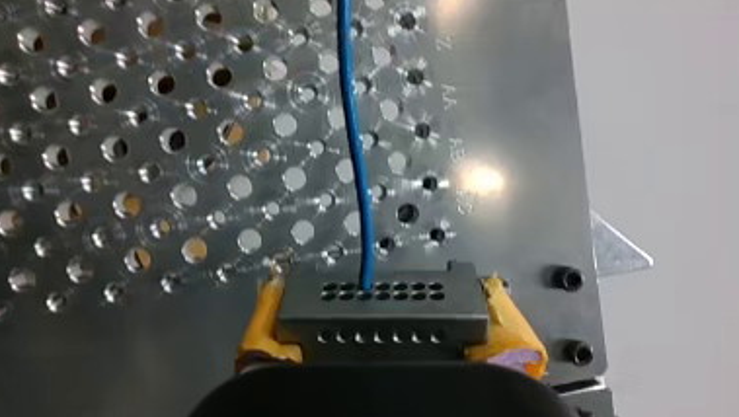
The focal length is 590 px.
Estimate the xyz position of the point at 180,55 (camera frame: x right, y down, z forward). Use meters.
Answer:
(-0.067, -0.054, 0.209)

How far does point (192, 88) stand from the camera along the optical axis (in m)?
0.210

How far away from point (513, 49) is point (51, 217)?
178 mm

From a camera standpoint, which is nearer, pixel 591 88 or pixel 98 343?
pixel 98 343

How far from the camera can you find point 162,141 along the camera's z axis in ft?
0.690

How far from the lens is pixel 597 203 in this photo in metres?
0.250

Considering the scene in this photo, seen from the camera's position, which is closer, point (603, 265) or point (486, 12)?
point (486, 12)

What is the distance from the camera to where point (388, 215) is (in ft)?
0.727

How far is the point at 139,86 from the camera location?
0.683 ft

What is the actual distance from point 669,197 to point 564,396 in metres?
0.098

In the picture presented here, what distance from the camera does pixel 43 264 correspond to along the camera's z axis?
20.9 centimetres

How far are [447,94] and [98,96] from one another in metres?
0.125

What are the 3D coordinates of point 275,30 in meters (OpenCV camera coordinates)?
(-0.033, -0.064, 0.212)

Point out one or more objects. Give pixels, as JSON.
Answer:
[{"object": "thin blue cable", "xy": [350, 113]}, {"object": "connector", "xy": [383, 308]}]

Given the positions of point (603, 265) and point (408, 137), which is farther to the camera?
point (603, 265)

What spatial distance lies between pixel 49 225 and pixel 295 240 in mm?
86

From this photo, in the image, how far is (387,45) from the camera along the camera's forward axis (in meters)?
0.216

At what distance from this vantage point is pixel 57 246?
0.685 feet
